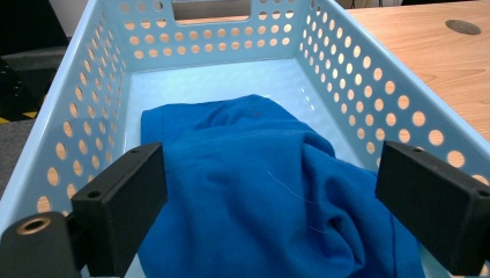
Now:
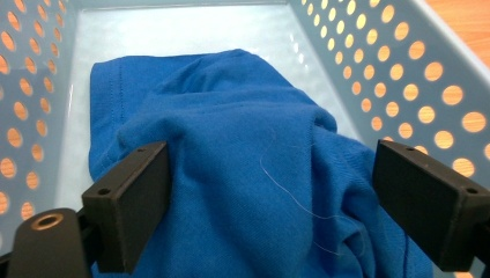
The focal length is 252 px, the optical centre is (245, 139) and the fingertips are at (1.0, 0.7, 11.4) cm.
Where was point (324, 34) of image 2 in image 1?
[323, 79]
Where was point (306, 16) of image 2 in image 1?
[309, 67]
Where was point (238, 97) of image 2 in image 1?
[252, 128]
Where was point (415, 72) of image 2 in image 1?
[391, 104]
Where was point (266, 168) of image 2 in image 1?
[270, 171]
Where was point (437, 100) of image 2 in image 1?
[409, 123]
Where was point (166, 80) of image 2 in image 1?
[198, 120]
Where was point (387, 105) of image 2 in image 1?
[376, 132]
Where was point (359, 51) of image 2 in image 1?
[351, 91]
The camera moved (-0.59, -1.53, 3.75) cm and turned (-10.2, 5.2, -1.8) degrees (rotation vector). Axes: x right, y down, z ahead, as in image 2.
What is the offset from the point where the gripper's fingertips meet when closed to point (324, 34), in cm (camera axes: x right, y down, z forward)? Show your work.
In image 1: (323, 79)
Lens distortion: small
With the camera's turn undone = (323, 79) rotated by (10.2, -5.2, 1.8) degrees = (305, 33)
Disparity in x = 305 - 324 = -19 px
Pixels from centre = 305 - 245 = 60 px
Depth = (focal length * move right - pixels from centre * move ahead) / disparity = (252 * (-0.59) - 60 * 3.75) / (-19) = (-148.68 - 225) / (-19) = -373.68 / (-19) = 19.7 cm
Right of the camera = (x - centre x) * depth / focal length = (324 - 245) * 19.7 / 252 = 6.2 cm
Down from the camera = (y - centre y) * depth / focal length = (34 - 139) * 19.7 / 252 = -8.2 cm
From the fingertips = (right, down, depth) - fingertips = (6.2, -8.2, 19.7) - (1.0, 0.7, 11.4) = (5.2, -8.9, 8.3) cm
Would closing now pinch that exact spot? no
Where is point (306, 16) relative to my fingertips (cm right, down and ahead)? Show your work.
In image 1: (309, 67)
Lens distortion: small
With the camera's turn undone = (309, 67) rotated by (10.2, -5.2, 1.8) degrees = (292, 19)
Disparity in x = 292 - 306 = -14 px
Pixels from centre = 292 - 245 = 47 px
Depth = (focal length * move right - pixels from centre * move ahead) / disparity = (252 * (-0.59) - 47 * 3.75) / (-14) = (-148.68 - 176.25) / (-14) = -324.93 / (-14) = 23.2 cm
Right of the camera = (x - centre x) * depth / focal length = (306 - 245) * 23.2 / 252 = 5.6 cm
Down from the camera = (y - centre y) * depth / focal length = (16 - 139) * 23.2 / 252 = -11.3 cm
From the fingertips = (right, down, depth) - fingertips = (5.6, -11.3, 23.2) - (1.0, 0.7, 11.4) = (4.6, -12.0, 11.8) cm
Would closing now pinch that exact spot? no
